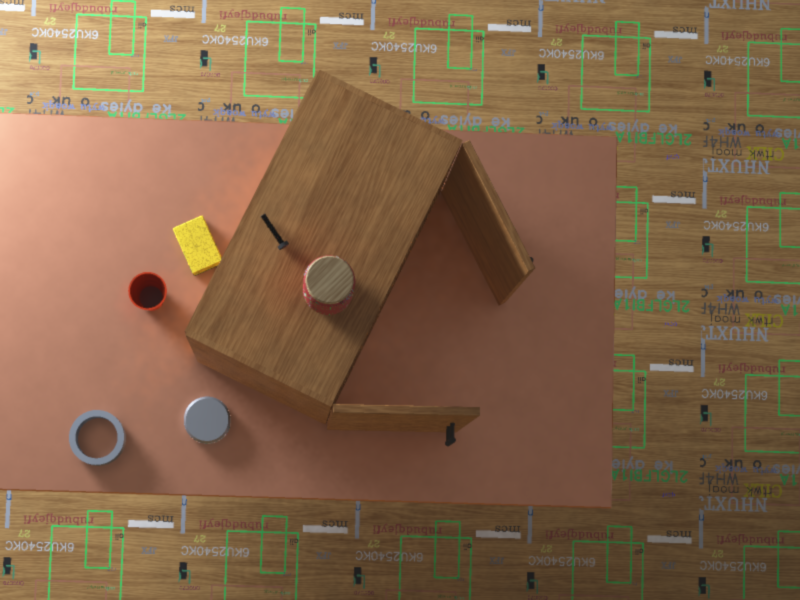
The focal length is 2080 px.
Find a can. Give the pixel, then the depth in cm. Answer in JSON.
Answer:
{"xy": [207, 420], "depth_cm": 378.8}

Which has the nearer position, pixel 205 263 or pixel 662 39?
pixel 205 263

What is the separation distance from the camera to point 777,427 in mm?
4523

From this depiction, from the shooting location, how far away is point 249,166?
3884 millimetres

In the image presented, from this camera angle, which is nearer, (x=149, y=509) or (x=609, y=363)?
(x=609, y=363)

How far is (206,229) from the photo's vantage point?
3.830 m

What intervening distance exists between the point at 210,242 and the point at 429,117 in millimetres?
894

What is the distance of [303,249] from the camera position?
3.390 m

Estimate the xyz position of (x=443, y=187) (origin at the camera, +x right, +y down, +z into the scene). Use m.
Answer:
(0.080, -0.207, 3.835)

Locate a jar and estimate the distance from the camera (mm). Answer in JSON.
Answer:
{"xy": [328, 285], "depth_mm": 3247}

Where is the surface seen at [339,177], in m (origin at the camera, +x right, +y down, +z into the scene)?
(-0.099, -0.200, 3.408)

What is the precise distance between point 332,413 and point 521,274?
396mm

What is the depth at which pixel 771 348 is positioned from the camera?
454.3 cm

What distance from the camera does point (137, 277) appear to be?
3.750 metres

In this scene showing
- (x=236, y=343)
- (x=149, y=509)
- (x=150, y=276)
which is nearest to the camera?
(x=236, y=343)

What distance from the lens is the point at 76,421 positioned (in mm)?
3762

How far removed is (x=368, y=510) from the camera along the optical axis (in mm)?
4453

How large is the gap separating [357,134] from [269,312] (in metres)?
0.327

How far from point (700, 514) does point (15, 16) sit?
1838mm
